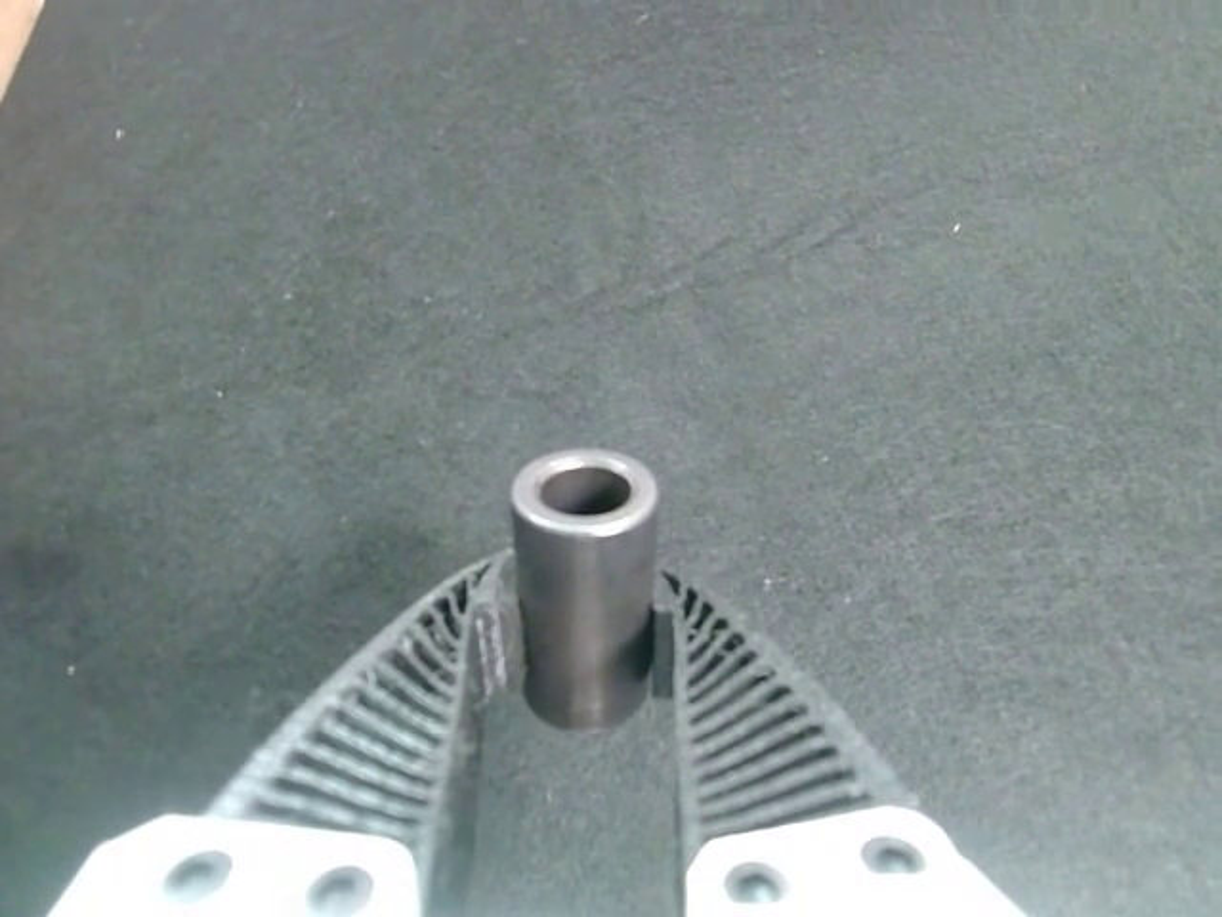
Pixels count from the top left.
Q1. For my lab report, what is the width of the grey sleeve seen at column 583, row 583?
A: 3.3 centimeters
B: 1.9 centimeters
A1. B

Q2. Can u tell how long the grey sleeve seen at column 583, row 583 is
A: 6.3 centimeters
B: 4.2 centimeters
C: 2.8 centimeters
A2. B

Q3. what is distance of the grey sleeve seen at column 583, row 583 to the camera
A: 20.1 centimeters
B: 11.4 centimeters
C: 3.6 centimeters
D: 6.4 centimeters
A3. B

